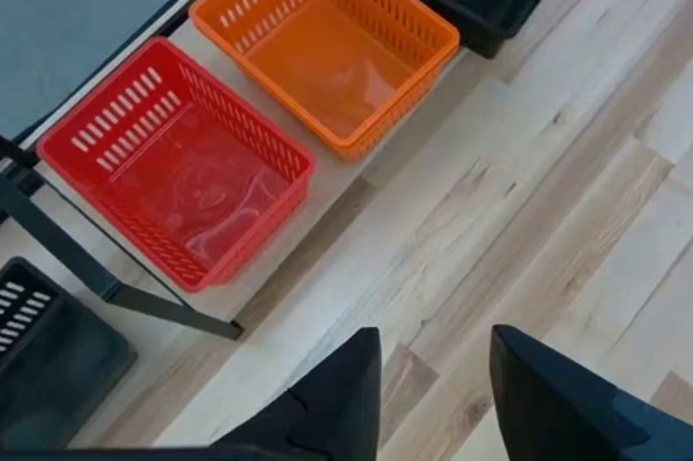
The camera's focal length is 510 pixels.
### Relative to the hand, does the orange basket at pixel column 343, row 45 fall on the left or right?
A. right B. left
B

### Right or left: which way to slide the gripper toward the red basket at pixel column 190, row 172?
A. right B. left
B

### What planar nudge makes the fingers point straight at the black basket at pixel column 485, row 5?
A. 6.0 cm right, 10.7 cm down B. 6.0 cm left, 10.7 cm down C. 6.0 cm right, 10.7 cm up D. 6.0 cm left, 10.7 cm up
C

